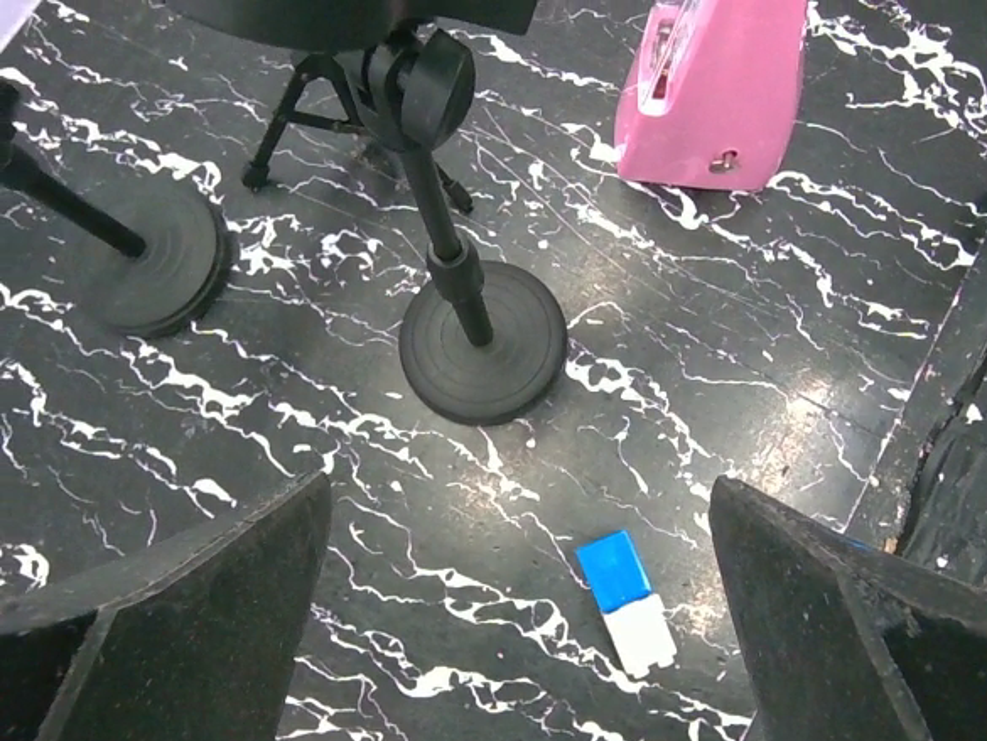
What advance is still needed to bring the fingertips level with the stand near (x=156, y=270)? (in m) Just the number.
0.272
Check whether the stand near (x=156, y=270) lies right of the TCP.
no
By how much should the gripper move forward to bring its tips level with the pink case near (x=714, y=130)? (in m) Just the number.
0.305
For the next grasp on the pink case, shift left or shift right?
right
